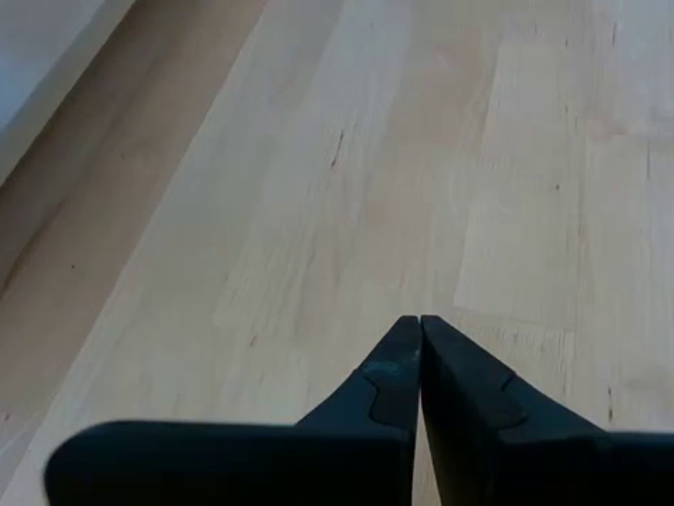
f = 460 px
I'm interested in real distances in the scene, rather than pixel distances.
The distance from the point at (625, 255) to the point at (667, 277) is 1.7 cm.
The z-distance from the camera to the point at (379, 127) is 22.1 cm.
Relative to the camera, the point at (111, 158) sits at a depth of 23.2 cm.
